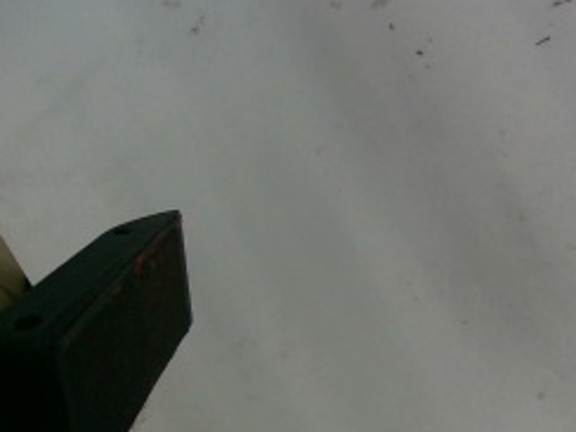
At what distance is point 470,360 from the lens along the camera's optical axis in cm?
20.4

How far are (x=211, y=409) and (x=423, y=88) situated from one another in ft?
0.564

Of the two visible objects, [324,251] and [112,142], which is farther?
[112,142]

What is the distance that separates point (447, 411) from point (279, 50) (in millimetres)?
165

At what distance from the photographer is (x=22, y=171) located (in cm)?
25.1

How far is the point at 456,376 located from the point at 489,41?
13.5 cm

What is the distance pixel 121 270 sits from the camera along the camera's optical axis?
0.078m

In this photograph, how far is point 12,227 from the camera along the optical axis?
0.258 meters

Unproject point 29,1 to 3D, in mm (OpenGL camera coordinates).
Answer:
(-109, 92, -236)

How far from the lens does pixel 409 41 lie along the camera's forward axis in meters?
0.190

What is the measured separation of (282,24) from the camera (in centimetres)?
20.4

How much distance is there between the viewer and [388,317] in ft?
0.696

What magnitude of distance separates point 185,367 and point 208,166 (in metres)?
0.093

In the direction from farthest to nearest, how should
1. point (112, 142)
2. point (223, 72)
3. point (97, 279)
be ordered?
point (112, 142) → point (223, 72) → point (97, 279)

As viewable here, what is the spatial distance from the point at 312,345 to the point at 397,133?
0.322 ft

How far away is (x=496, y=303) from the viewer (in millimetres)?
197

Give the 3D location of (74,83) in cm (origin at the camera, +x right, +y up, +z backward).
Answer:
(-9.1, 5.7, -23.6)

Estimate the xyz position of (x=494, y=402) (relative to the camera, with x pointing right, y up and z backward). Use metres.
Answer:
(0.086, -0.078, -0.204)

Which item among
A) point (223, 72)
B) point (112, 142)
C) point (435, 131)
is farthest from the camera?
point (112, 142)

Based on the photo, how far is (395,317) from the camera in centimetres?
21.1

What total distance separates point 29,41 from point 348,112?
5.65 inches

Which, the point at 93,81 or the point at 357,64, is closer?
the point at 357,64

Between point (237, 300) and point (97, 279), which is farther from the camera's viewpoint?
point (237, 300)
